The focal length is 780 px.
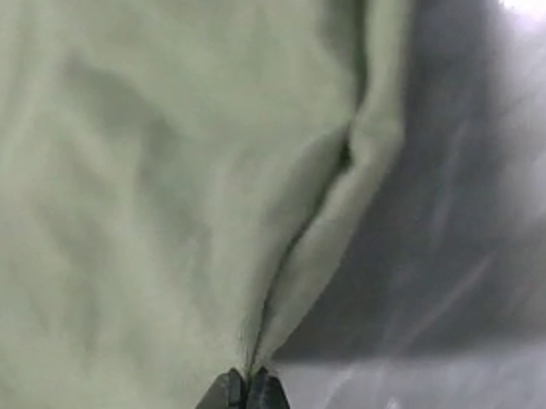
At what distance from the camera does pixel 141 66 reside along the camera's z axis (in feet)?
0.787

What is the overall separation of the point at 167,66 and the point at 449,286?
0.349 ft

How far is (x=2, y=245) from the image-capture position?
0.301m

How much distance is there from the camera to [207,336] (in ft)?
0.738

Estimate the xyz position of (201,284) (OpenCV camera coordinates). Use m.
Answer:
(-0.021, 0.023, 0.225)

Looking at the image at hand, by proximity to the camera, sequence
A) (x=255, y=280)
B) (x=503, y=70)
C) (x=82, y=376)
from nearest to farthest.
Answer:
(x=503, y=70)
(x=255, y=280)
(x=82, y=376)

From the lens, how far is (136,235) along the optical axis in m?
0.242

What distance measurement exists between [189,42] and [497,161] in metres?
0.097

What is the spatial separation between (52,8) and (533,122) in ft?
0.550

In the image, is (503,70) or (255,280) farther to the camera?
(255,280)

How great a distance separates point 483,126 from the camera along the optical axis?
6.72 inches

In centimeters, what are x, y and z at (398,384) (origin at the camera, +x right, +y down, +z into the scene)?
(3.2, 4.6, 19.5)

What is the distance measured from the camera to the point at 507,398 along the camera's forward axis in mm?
174

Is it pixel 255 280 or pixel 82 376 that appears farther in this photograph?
pixel 82 376

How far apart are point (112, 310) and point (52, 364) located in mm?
46

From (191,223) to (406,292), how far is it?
0.228 ft

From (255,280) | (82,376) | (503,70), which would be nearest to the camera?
(503,70)

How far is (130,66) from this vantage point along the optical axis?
243mm

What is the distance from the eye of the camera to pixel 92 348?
268 mm

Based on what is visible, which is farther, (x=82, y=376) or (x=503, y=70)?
(x=82, y=376)

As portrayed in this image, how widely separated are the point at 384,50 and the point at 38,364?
0.608ft

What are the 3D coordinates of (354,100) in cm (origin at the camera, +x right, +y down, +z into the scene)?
(1.9, -2.4, 18.4)

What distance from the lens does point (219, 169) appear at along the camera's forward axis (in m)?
0.220
